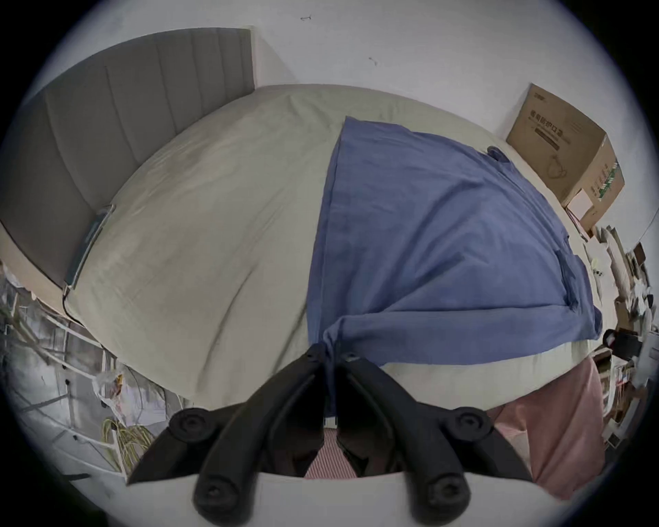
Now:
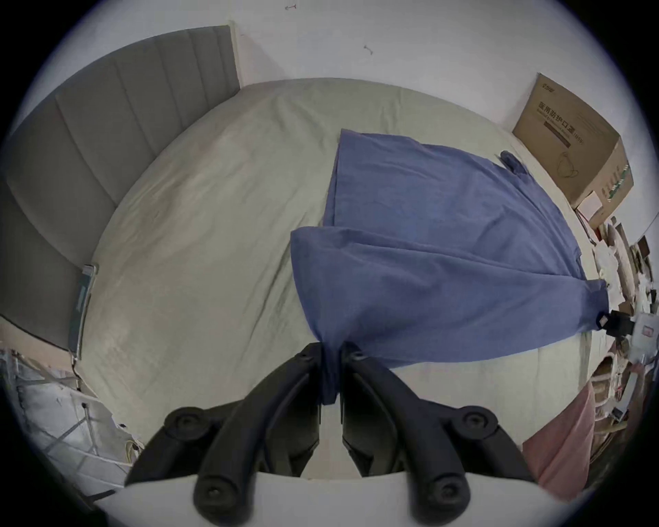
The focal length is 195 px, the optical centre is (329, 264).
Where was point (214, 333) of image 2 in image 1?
[225, 235]
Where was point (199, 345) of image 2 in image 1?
[209, 245]
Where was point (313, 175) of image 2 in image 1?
[321, 143]
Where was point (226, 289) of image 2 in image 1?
[243, 206]
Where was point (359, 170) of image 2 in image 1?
[358, 143]
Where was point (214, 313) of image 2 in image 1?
[229, 221]
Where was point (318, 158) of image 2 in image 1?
[325, 134]
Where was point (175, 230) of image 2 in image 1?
[200, 173]
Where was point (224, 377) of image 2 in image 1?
[227, 269]
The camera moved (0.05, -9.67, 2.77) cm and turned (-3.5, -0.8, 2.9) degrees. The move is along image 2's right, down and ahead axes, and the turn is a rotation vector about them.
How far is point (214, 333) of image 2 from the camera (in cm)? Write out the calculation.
In image 1: (225, 235)
Lens distortion: too large to triangulate
Depth ≈ 14.9 cm
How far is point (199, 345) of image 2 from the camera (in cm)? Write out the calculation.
In image 1: (209, 245)
Lens distortion: too large to triangulate
Depth ≈ 14.3 cm
